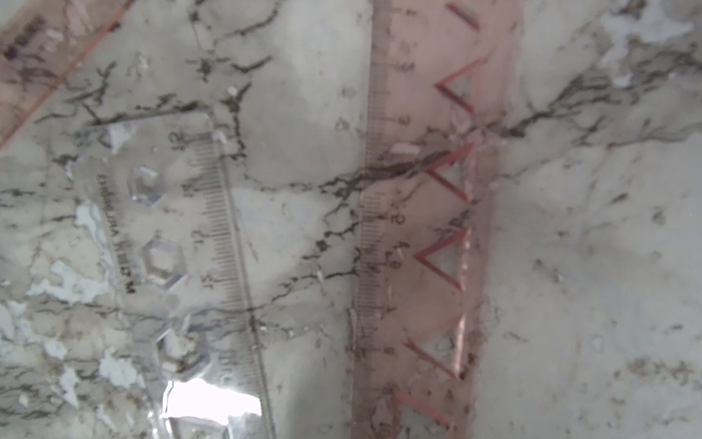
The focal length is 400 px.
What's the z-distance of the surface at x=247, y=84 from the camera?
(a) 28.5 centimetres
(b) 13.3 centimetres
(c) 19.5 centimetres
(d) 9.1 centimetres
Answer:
d
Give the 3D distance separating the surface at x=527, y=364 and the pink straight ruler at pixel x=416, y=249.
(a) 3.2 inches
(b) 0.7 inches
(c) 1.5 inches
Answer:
c
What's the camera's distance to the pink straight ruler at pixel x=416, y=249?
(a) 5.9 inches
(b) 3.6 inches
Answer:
b
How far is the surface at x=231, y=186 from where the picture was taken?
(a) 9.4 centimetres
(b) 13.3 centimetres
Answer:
a
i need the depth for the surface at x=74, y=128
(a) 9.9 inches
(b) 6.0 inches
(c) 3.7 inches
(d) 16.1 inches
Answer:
c
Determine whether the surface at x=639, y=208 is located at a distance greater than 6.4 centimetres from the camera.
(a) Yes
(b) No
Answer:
a
